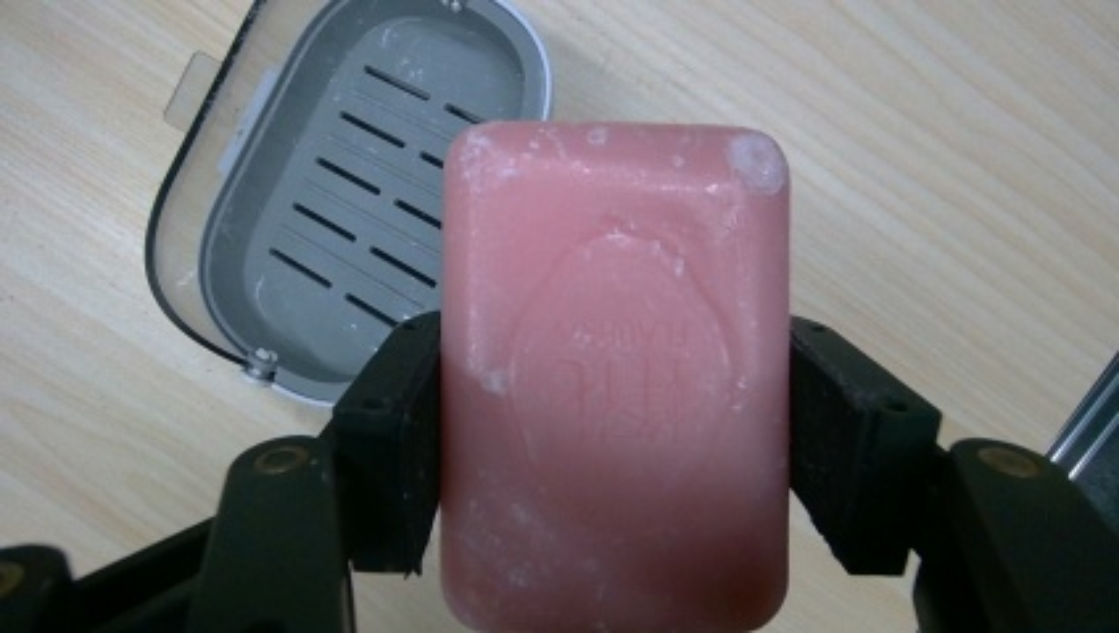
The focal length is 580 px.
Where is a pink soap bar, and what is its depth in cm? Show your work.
Pixel: (616, 494)
Edges: (444, 378), (787, 378)
Apparent size = 787 − 444 = 343 px
True size ≈ 4.8 cm
Distance = focal length × true size ÷ apparent size = 580 × 4.8 ÷ 343 = 8.1 cm
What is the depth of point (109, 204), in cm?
20.5
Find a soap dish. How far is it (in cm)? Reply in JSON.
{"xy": [294, 257], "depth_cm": 18.2}
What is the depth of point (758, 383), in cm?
7.9
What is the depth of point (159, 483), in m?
0.213
